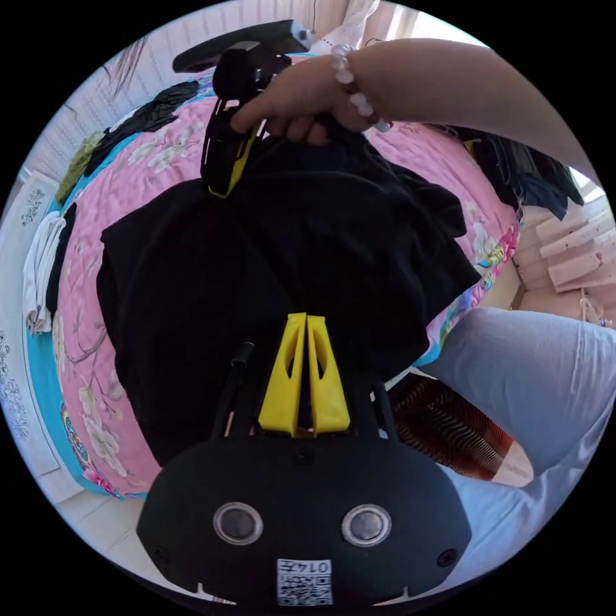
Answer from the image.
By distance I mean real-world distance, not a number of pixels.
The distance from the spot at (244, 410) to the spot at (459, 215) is 0.375 m.
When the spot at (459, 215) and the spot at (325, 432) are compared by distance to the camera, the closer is the spot at (325, 432).
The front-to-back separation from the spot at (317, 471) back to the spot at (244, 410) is 0.023 m.
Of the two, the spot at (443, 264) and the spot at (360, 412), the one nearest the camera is the spot at (360, 412).
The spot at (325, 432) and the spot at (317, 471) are 0.020 m apart.
